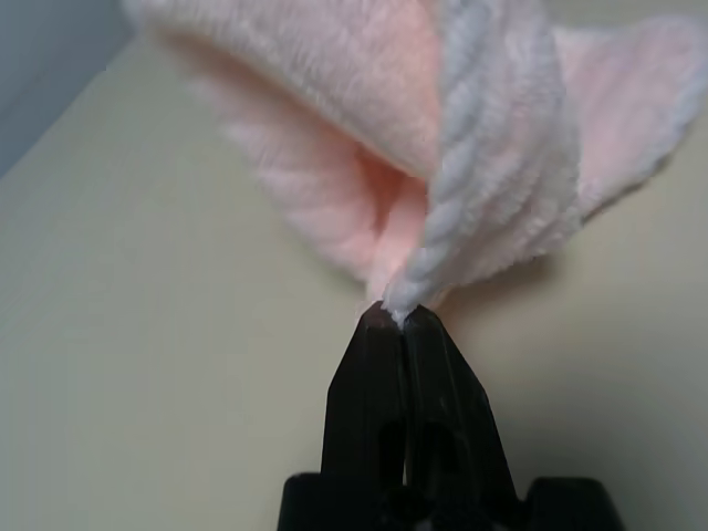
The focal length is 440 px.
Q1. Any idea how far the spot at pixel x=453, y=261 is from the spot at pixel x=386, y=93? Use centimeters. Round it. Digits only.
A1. 4

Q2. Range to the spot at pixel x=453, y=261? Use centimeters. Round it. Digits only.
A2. 11

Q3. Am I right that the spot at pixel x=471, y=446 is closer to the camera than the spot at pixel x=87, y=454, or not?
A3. yep

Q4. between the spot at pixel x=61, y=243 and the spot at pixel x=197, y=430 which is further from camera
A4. spot at pixel x=61, y=243

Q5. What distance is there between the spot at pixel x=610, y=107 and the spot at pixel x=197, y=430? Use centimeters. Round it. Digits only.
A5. 20

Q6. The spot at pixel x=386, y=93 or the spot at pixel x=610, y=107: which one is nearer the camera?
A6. spot at pixel x=386, y=93

